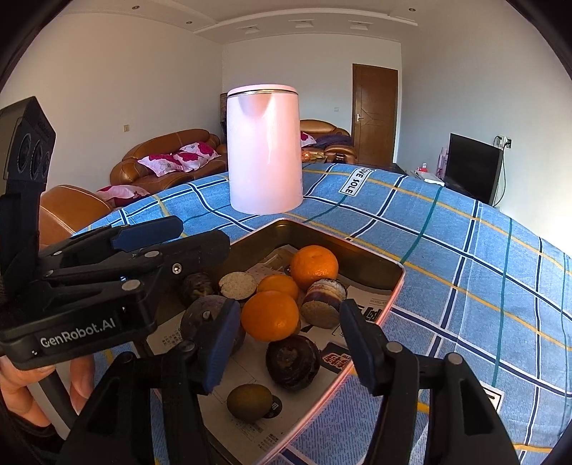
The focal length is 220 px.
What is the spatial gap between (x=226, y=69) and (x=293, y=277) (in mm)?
4836

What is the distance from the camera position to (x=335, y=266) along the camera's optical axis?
20.1 centimetres

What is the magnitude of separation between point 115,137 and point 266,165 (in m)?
2.758

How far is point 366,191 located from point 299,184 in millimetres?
123

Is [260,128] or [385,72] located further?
[385,72]

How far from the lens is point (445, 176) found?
1.597 meters

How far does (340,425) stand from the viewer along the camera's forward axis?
4.17 inches

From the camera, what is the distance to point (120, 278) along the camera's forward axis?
0.221ft

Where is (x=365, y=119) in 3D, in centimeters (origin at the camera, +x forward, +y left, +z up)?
(348.6, -146.3, 241.4)

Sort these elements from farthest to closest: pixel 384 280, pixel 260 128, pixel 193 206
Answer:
pixel 193 206 > pixel 260 128 > pixel 384 280

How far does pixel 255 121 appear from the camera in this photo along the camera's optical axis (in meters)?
0.285

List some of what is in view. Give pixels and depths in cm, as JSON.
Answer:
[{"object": "orange", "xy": [270, 315], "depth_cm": 13.5}, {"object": "metal tray", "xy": [371, 258], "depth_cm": 19.2}, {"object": "tall pink kettle", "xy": [264, 150], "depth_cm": 31.3}]

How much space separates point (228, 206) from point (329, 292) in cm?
29.0

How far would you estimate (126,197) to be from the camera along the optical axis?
3.656 ft

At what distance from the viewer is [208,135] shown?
304.4cm

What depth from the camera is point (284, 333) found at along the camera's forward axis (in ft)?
0.436

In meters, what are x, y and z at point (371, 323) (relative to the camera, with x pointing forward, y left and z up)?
(0.090, -0.037, -0.035)

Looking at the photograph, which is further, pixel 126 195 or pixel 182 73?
pixel 182 73
